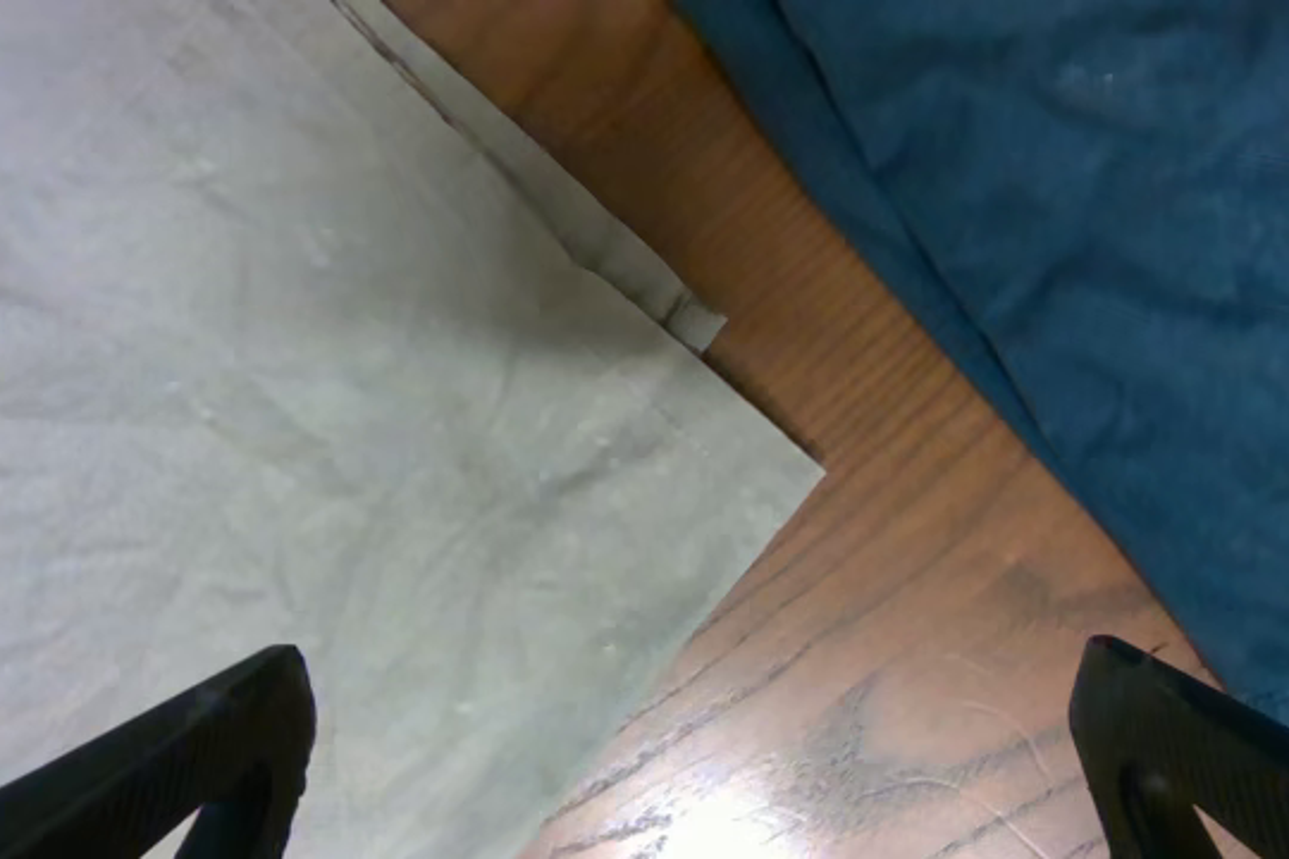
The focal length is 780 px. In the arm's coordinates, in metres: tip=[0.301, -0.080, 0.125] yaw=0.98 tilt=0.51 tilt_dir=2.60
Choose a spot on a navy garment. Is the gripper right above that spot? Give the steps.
Navy garment: pixel (1135, 180)
Going straight down, the gripper lands at: (700, 579)
Error right in the image: about 0.129 m
Error up in the image: about 0.119 m
Image right, in the arm's axes = (cos(yaw), sin(yaw)) = (cos(0.98), sin(0.98)) = (0.557, 0.830)
Image up, in the arm's axes = (-sin(yaw), cos(yaw)) = (-0.830, 0.557)
Move = error right * image right + error up * image up = 0.129 * (0.557, 0.830) + 0.119 * (-0.830, 0.557) = (-0.027, 0.173) m
New position = tip + move = (0.301, -0.080) + (-0.027, 0.173) = (0.274, 0.093) m
Distance to move = sqrt((-0.027)^2 + 0.173^2) = 0.175 m
Lined up (within 0.02 m)? 0.175 >= 0.02, so no
